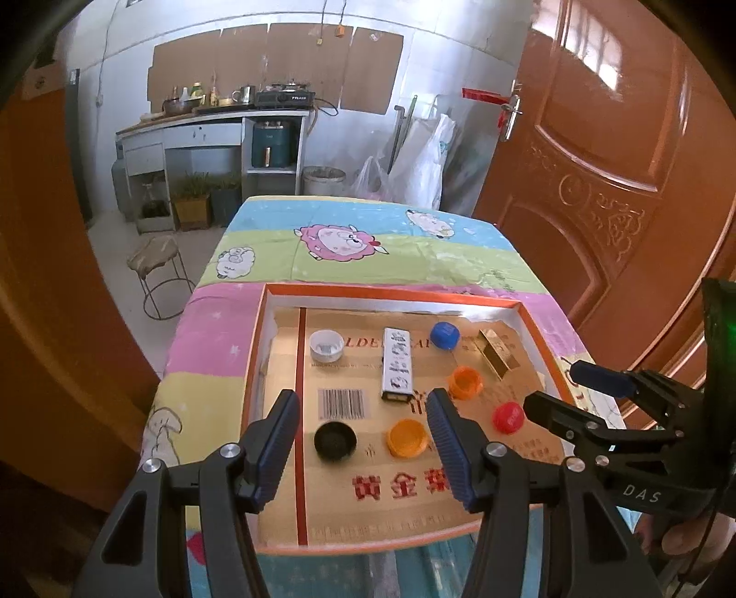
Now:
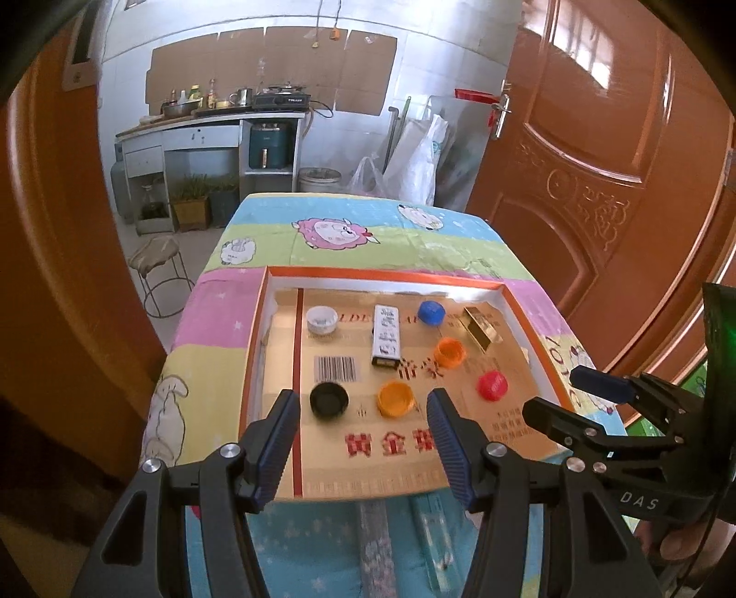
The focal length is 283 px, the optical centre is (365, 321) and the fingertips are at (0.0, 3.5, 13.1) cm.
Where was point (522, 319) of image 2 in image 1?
[538, 340]
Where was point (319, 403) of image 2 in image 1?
[324, 443]
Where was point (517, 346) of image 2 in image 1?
[534, 370]
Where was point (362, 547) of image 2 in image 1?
[370, 593]
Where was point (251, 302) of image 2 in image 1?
[249, 323]
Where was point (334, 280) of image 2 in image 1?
[339, 299]
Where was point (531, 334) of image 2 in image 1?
[548, 356]
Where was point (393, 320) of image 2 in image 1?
[405, 346]
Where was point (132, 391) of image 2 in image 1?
[120, 428]
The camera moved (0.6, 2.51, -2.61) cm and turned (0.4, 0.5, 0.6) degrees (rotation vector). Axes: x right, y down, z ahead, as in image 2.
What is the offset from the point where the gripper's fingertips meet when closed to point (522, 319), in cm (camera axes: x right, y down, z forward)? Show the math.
Match in image 1: (538, 340)
Lens distortion: too large to triangulate
Depth by eye ~ 30.5 cm
Right of the camera ~ 19.0 cm
Down from the camera ~ -0.3 cm
From the fingertips = (right, down, depth) - fingertips = (19.0, -0.3, 30.5) - (0.0, 3.5, 13.1) = (19.0, -3.8, 17.4) cm
Between the fingers? no
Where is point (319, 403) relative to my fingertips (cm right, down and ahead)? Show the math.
Match in image 1: (324, 443)
Lens distortion: too large to triangulate
Depth by eye ~ 20.6 cm
Right of the camera ~ -3.4 cm
Down from the camera ~ 6.2 cm
From the fingertips = (right, down, depth) - fingertips = (-3.4, 6.2, 20.6) - (0.0, 3.5, 13.1) = (-3.4, 2.7, 7.5) cm
Between the fingers? no
